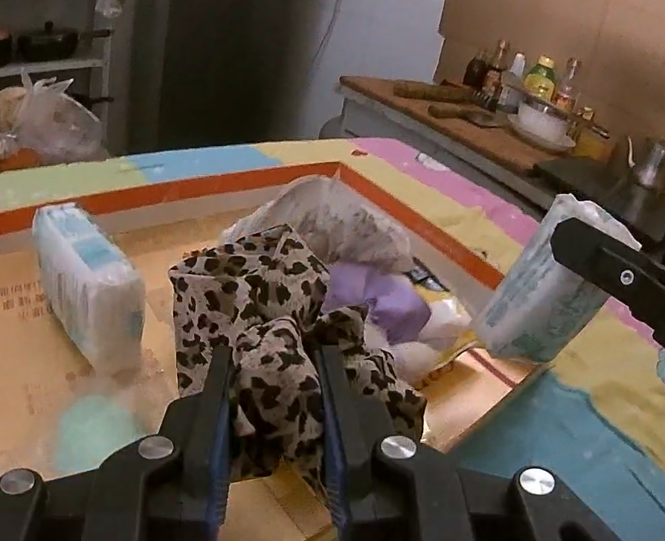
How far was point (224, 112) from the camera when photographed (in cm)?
185.6

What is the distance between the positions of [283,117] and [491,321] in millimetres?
2152

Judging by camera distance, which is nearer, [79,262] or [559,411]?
[79,262]

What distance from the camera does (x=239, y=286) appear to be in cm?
12.9

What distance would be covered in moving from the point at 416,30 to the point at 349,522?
1.773 meters

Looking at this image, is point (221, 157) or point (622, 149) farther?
point (622, 149)

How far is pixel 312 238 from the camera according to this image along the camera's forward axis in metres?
0.221

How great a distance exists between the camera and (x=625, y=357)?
11.38 inches

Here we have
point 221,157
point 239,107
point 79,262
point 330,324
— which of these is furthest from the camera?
point 239,107

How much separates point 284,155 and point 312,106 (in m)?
1.716

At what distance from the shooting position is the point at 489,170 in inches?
34.77

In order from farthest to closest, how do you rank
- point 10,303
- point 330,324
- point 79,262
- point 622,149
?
1. point 622,149
2. point 10,303
3. point 79,262
4. point 330,324

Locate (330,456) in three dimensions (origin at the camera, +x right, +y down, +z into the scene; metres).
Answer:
(0.000, 0.037, 0.086)

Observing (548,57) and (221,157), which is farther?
(548,57)

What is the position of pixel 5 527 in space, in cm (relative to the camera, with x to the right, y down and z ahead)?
(-4.8, 4.1, 4.8)

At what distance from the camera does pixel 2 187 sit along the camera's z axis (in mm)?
290

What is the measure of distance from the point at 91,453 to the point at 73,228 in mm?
99

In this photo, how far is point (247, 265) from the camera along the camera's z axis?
0.457 ft

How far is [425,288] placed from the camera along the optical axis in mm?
239

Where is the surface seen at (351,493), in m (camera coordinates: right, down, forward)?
(0.004, 0.038, 0.071)

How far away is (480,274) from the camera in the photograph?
0.952 ft

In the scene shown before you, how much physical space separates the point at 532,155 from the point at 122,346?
3.214 feet

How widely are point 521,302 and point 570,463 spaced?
0.104 m
